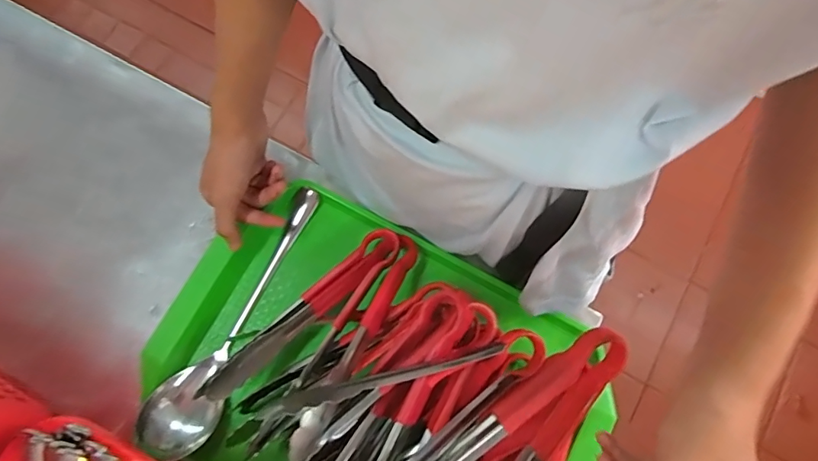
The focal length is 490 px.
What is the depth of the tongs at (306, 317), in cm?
47.1
